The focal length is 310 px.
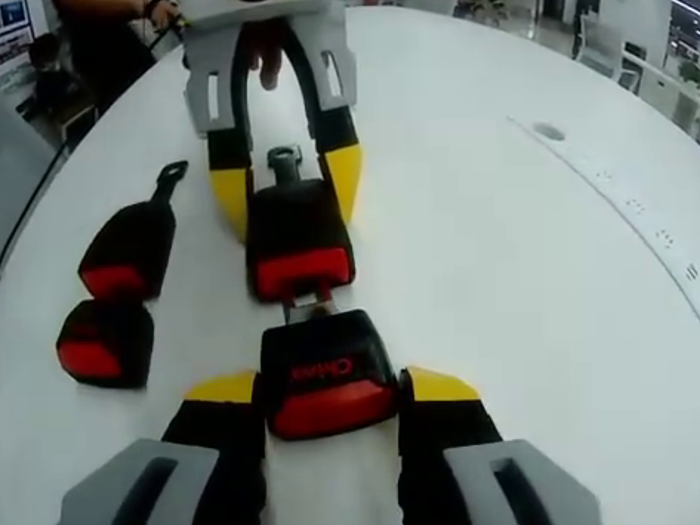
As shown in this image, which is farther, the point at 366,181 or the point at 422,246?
the point at 366,181

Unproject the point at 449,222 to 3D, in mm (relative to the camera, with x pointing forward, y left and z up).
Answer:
(198, -66, 25)

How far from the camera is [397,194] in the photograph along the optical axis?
219 mm

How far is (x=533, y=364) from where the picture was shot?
0.436ft

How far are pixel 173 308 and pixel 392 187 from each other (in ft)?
0.56

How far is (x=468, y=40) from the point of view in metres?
0.61

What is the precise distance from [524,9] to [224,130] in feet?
18.75

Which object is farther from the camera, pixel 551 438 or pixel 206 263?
pixel 206 263

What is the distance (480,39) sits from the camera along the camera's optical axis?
24.97 inches

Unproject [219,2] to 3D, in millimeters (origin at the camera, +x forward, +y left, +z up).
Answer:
(94, 55, 116)

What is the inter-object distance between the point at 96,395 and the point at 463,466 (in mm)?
187

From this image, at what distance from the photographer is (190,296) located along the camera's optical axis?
172 millimetres

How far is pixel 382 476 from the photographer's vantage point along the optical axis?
0.11 meters

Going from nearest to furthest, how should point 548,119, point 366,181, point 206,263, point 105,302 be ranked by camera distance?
point 105,302, point 206,263, point 366,181, point 548,119

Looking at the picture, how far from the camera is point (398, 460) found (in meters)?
0.11

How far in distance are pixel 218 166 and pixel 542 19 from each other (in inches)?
222.78

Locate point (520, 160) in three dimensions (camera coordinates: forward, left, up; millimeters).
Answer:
(243, -156, 88)

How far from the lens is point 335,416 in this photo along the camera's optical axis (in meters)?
0.10

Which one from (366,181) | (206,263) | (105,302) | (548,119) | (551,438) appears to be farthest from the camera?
(548,119)

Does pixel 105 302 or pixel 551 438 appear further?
pixel 105 302

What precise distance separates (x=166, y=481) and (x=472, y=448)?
0.07 metres

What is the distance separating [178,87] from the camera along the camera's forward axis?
48.7 cm

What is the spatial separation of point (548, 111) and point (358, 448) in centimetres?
42.8
